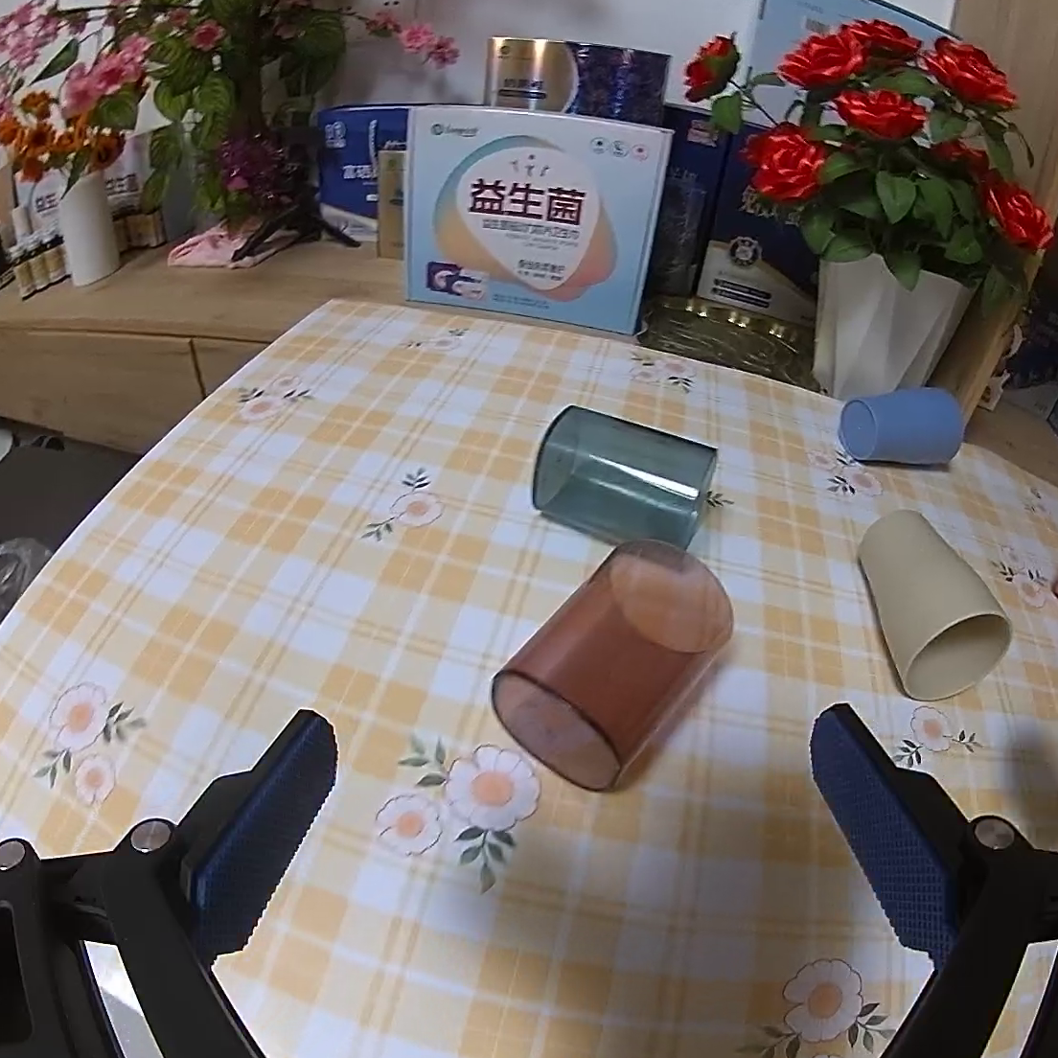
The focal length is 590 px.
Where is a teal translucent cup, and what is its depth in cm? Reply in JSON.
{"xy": [609, 478], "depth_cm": 31.1}
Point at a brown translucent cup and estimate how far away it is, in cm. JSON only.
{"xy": [613, 668], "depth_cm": 21.7}
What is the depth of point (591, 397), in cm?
46.9
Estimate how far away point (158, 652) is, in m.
0.25
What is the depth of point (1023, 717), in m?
0.29
